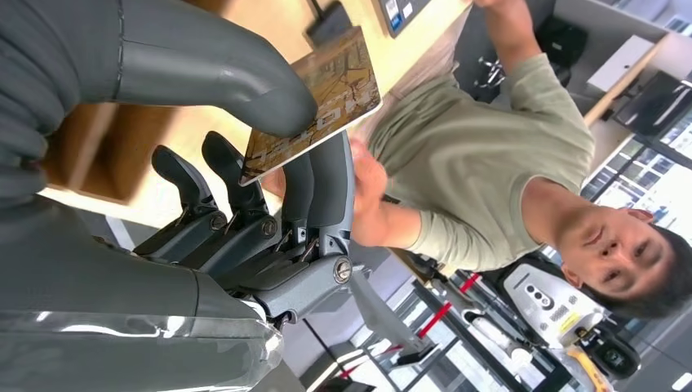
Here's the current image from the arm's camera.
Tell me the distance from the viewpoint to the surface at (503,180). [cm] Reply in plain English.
From the lens, the surface at (503,180) is about 59.1 centimeters away.

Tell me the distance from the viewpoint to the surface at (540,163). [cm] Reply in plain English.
From the lens, the surface at (540,163) is about 57.7 centimeters away.

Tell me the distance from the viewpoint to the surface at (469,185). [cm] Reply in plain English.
From the lens, the surface at (469,185) is about 60.9 centimeters away.

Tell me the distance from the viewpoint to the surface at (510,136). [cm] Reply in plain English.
From the lens, the surface at (510,136) is about 59.6 centimeters away.

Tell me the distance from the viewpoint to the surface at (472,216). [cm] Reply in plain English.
From the lens, the surface at (472,216) is about 60.4 centimeters away.

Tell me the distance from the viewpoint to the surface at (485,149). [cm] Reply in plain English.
From the lens, the surface at (485,149) is about 60.5 centimeters away.

